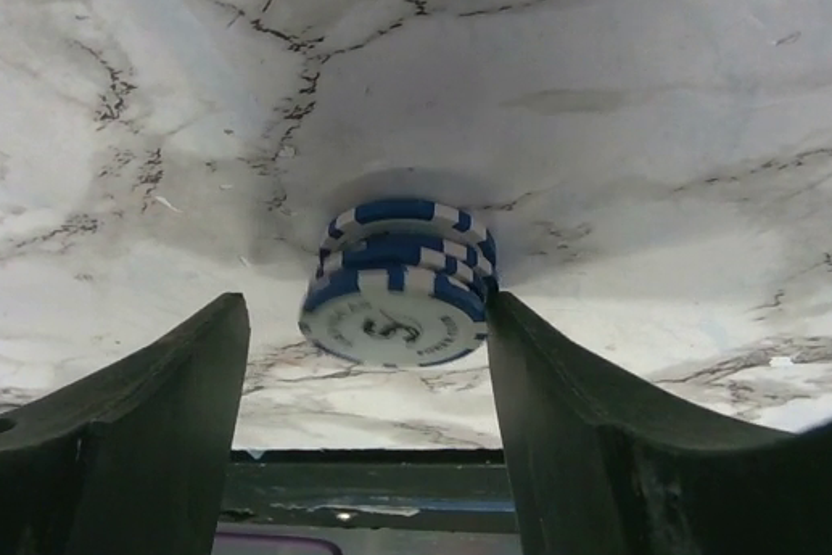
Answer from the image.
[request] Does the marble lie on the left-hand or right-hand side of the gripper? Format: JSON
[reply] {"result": "left"}
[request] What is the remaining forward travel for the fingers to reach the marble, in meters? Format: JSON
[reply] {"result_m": 0.009}
